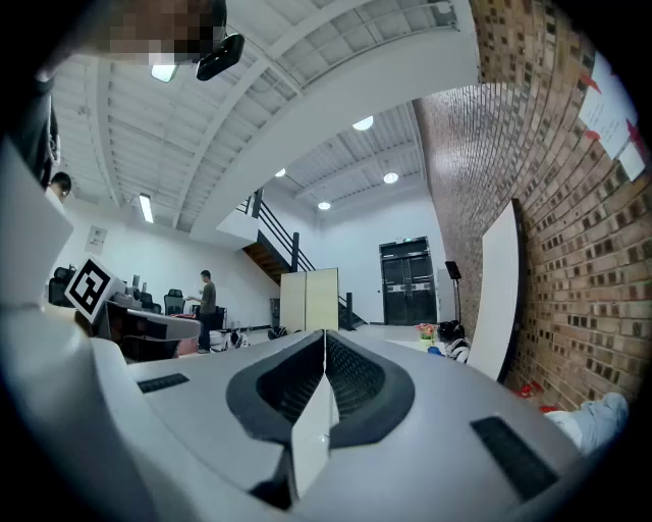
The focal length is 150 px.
<question>Looking from the camera, how much further away is the surface at (208,316) than the surface at (299,156)? (Unit: centimeters) Round it.</question>
<answer>102 cm</answer>
<question>How far away from the viewer does the surface at (206,277) sit? (Unit: centimeters) Round it.</question>
<answer>249 cm</answer>
<question>Need depth of the surface at (404,308) from the camera. (Unit: centimeters) Round it.</question>
<answer>524 cm</answer>
<question>I want the one farther from the camera, the surface at (257,193) or the surface at (221,138).</question>
<answer>the surface at (257,193)</answer>
<question>What's the depth to the surface at (440,175)? (Unit: centimeters) Round it.</question>
<answer>289 cm</answer>
